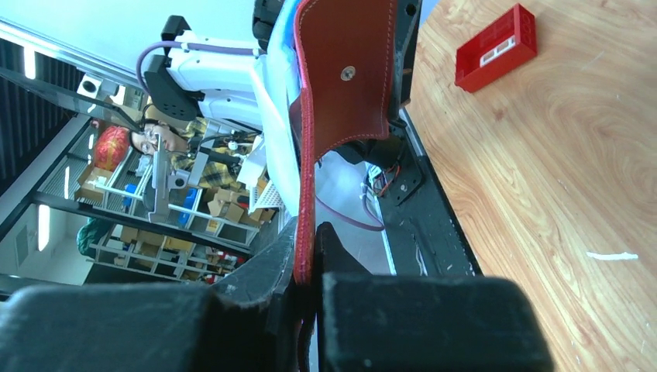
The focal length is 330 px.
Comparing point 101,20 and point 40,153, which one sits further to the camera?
point 40,153

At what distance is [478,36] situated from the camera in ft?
1.470

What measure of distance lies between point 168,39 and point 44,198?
4841 mm

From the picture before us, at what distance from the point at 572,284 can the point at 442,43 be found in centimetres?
44.7

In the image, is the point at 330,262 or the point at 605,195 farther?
the point at 605,195

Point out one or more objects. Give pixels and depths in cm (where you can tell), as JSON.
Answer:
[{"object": "red block", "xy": [496, 48], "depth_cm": 42.4}, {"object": "small metal snap stud", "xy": [349, 74]}]

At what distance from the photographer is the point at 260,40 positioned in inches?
13.62

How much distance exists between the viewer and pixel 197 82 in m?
0.428

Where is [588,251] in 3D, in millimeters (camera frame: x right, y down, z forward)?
(224, 57, 279)

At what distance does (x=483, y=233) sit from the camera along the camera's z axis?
1.245ft

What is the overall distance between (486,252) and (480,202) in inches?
2.43

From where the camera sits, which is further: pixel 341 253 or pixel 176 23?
pixel 176 23

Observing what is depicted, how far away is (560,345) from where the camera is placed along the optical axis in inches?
10.83

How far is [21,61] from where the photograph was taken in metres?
3.237

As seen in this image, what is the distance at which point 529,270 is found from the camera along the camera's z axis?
0.318 metres

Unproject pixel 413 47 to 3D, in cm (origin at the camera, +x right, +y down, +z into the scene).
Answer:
(6.1, -9.4, 22.8)

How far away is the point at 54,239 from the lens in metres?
4.158

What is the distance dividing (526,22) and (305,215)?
439 millimetres
